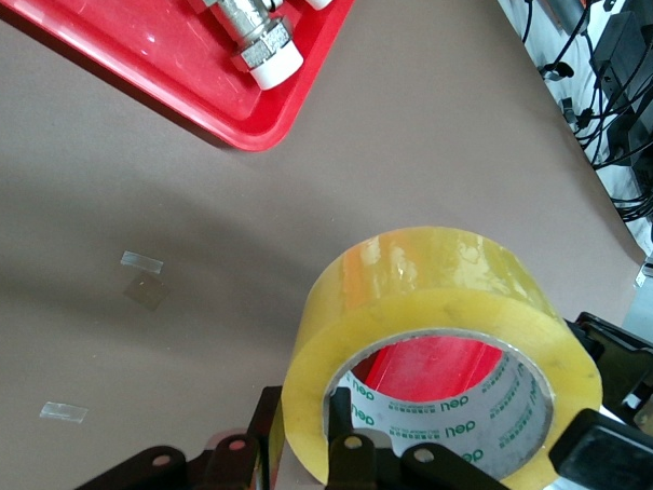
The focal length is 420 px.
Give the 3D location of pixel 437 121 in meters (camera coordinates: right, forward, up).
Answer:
(0.128, 0.481, 0.142)

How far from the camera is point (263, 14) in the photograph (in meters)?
0.300

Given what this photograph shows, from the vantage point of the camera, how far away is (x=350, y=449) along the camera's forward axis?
0.113m

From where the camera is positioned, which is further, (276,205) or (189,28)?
(276,205)

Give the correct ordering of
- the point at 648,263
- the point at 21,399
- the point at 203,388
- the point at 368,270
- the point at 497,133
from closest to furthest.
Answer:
1. the point at 368,270
2. the point at 21,399
3. the point at 203,388
4. the point at 497,133
5. the point at 648,263

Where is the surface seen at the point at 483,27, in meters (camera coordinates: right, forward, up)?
(0.183, 0.487, 0.254)

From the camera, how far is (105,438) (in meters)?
0.350

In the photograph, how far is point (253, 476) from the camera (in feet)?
0.358

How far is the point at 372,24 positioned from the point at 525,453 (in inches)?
15.18

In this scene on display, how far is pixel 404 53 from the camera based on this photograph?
43.1 centimetres

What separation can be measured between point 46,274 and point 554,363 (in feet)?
1.049

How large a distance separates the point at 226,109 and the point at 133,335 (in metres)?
0.199

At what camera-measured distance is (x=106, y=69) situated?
28.9 centimetres

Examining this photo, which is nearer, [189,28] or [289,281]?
[189,28]

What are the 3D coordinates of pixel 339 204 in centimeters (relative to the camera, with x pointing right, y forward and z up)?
(1.3, 43.0, 4.1)

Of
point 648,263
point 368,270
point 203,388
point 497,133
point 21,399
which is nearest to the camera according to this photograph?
point 368,270

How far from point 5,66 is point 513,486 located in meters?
0.347

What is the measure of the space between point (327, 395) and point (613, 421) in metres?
0.089

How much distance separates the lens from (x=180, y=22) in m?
0.305

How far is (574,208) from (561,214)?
4.6 cm

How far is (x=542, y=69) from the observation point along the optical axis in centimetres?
58.1

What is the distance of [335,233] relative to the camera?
1.430 ft

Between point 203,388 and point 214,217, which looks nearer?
point 214,217
